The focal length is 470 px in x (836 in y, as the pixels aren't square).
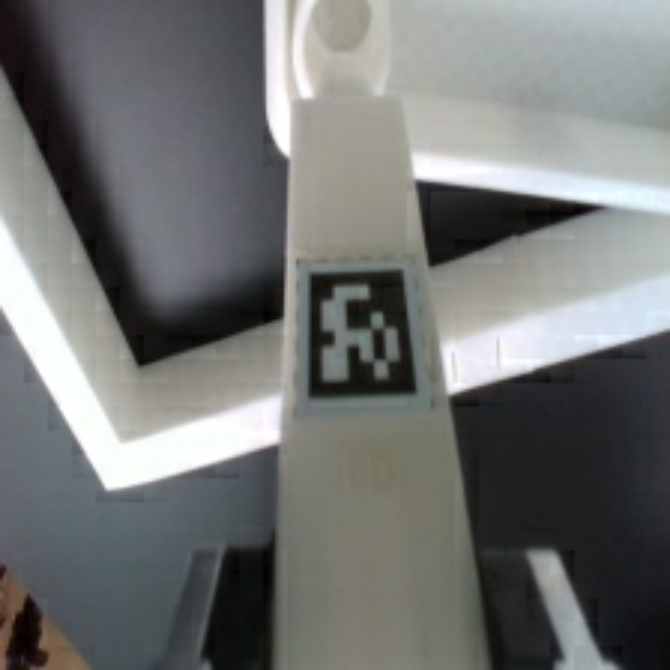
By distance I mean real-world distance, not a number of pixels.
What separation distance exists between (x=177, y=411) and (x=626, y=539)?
305 mm

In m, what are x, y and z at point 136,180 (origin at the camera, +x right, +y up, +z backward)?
(-0.092, 0.038, -0.215)

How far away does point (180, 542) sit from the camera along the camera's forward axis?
0.338 meters

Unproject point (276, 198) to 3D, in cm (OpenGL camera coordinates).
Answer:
(-2.9, 3.4, -21.9)

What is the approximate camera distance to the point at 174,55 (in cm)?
19.1

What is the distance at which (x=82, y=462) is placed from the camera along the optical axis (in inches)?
11.77

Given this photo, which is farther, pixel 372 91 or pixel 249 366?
pixel 249 366

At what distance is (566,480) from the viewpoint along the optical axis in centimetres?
30.6

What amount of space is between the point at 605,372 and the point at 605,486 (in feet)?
0.216

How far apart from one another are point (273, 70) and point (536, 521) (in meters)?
0.260

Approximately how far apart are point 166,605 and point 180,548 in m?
0.054

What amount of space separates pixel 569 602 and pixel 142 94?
189mm

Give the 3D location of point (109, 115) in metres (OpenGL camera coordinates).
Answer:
(-0.098, 0.051, -0.202)

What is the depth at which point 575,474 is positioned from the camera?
0.304m

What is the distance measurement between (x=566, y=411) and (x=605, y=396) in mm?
21

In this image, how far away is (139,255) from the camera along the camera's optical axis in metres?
0.232

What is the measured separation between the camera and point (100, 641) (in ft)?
1.307

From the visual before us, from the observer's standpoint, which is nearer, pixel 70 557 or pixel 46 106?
pixel 46 106

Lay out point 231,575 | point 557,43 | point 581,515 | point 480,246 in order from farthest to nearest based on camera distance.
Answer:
point 581,515
point 480,246
point 557,43
point 231,575

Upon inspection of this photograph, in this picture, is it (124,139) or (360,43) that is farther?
(124,139)

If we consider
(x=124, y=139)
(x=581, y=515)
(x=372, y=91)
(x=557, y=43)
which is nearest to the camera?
(x=372, y=91)

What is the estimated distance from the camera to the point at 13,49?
0.621ft

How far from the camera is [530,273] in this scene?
21.7 cm
